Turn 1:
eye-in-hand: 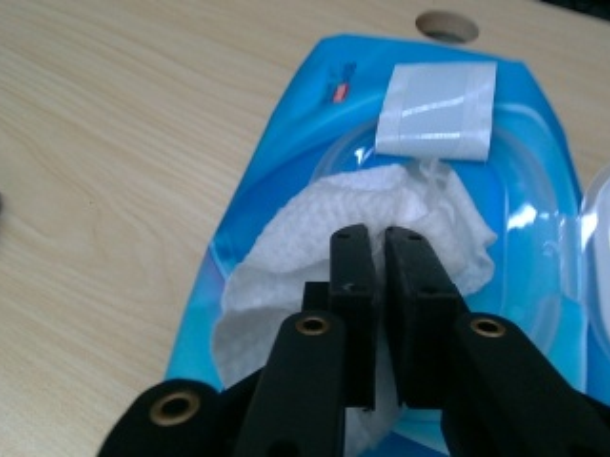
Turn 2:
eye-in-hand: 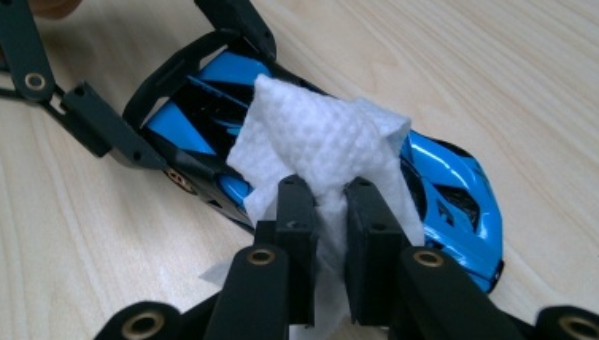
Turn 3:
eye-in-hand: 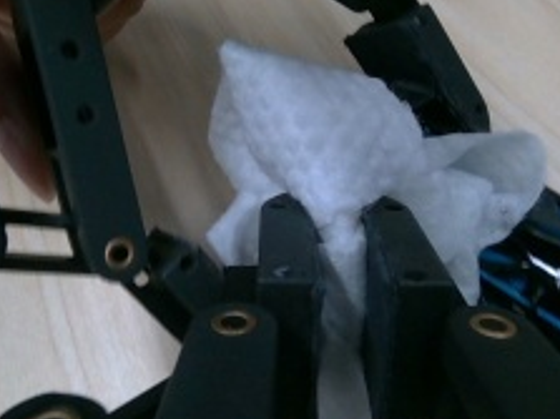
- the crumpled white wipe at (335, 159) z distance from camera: 3 inches.
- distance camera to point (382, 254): 3 inches.
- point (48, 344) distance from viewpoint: 6 inches.
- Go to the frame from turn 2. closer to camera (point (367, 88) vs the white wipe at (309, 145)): The white wipe at (309, 145).
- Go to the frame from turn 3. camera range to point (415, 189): 3 inches.
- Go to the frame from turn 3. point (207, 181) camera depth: 6 inches.
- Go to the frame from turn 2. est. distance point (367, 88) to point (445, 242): 4 inches.
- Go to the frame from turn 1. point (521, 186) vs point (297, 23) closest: Point (521, 186).
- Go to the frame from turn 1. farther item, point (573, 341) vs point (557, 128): Point (557, 128).
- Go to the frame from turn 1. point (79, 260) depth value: 8 inches.
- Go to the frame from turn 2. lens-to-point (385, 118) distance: 4 inches.
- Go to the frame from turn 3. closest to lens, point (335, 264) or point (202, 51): Point (335, 264).
